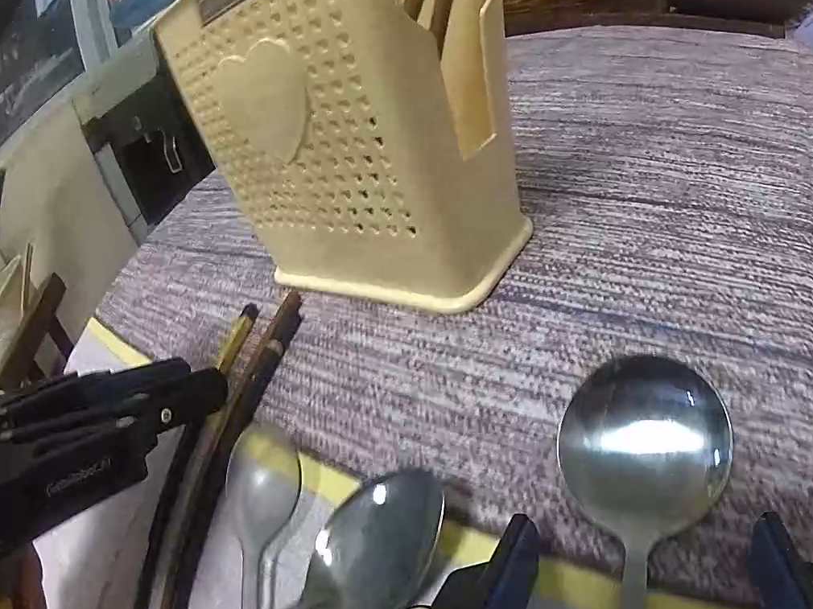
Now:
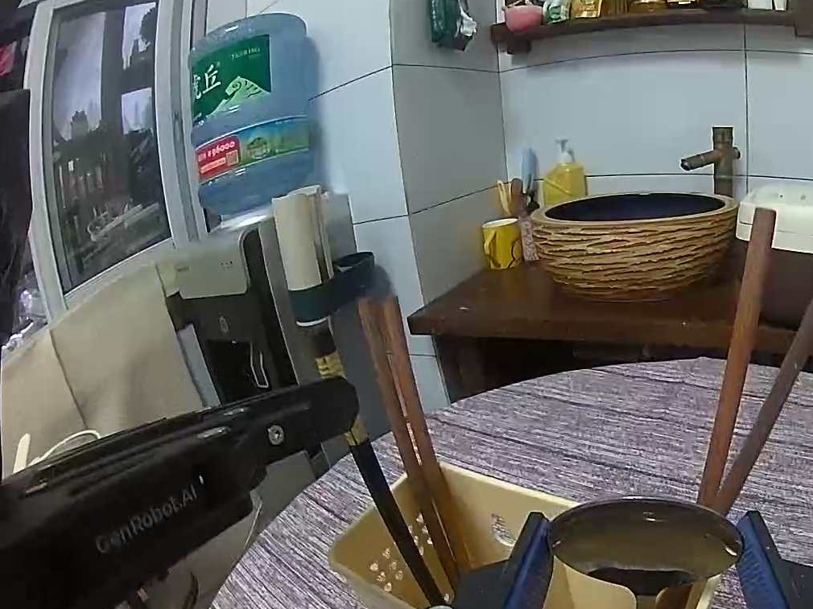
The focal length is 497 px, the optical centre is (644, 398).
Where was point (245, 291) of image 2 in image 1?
[154, 77]
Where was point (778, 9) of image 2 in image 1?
out of view
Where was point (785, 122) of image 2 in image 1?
out of view
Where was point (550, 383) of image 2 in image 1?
hidden
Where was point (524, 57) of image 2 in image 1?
out of view
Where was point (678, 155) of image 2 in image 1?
out of view
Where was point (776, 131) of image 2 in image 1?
out of view
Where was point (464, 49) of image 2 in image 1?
out of view
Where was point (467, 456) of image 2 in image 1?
hidden
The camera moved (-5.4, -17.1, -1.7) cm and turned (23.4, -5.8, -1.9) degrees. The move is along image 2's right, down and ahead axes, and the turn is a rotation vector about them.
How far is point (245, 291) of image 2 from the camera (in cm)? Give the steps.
Same point in image 1: (154, 77)
Lens distortion: too large to triangulate
Estimated depth ≈ 62.3 cm
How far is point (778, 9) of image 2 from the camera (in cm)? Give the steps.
Same point in image 1: out of view, so can't triangulate
Estimated depth ≈ 74.7 cm
